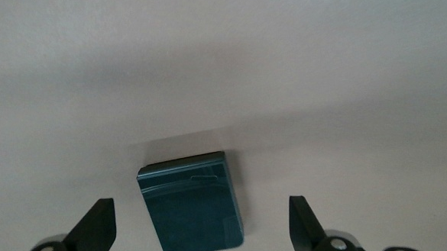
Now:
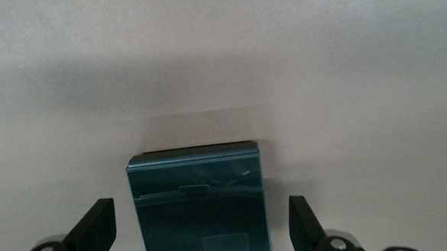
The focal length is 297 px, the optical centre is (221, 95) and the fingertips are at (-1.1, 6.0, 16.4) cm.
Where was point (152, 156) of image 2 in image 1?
[153, 167]
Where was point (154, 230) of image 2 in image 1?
[160, 216]
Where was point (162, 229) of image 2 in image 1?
[165, 215]
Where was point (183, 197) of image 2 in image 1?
[178, 188]
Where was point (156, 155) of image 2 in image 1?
[155, 166]
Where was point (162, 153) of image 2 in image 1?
[160, 165]
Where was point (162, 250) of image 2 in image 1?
[167, 230]
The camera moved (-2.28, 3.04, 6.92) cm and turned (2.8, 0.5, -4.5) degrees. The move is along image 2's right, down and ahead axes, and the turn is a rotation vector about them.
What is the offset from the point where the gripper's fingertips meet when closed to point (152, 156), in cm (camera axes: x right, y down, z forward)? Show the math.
Same point in image 1: (153, 167)
Lens distortion: small
Corrected for the turn = (153, 167) rotated by (-2.8, -0.5, 4.5) degrees = (143, 177)
Shift in y = 177 − 156 = 21 px
Pixels from centre = 177 − 95 = 82 px
Depth = (focal length × move down − pixels from centre × move ahead) ÷ shift = (297 × 3.04 − 82 × 6.92) ÷ 21 = (902.88 − 567.44) ÷ 21 = 335.44 ÷ 21 = 16.0 cm
Right of the camera = (x − centre x) × depth ÷ focal length = (152 − 221) × 16.0 ÷ 297 = -3.7 cm
Down from the camera = (y − centre y) × depth ÷ focal length = (156 − 95) × 16.0 ÷ 297 = 3.3 cm
Offset = (right, down, depth) − fingertips = (-3.7, 3.3, 16.0) − (-1.1, 6.0, 16.4) = (-2.6, -2.7, -0.4) cm
Would closing now pinch that exact spot? no
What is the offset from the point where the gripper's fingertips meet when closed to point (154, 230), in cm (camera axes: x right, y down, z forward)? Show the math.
Same point in image 1: (160, 216)
Lens distortion: small
Corrected for the turn = (160, 216) rotated by (-2.8, -0.5, 4.5) degrees = (146, 228)
Shift in x = 146 − 154 = -8 px, too small to triangulate
Depth ≈ 15.2 cm
Right of the camera = (x − centre x) × depth ÷ focal length = (154 − 221) × 15.2 ÷ 297 = -3.4 cm
Down from the camera = (y − centre y) × depth ÷ focal length = (230 − 95) × 15.2 ÷ 297 = 6.9 cm
Offset = (right, down, depth) − fingertips = (-3.4, 6.9, 15.2) − (-1.1, 6.0, 16.4) = (-2.3, 0.9, -1.2) cm
Would closing now pinch that exact spot? maybe
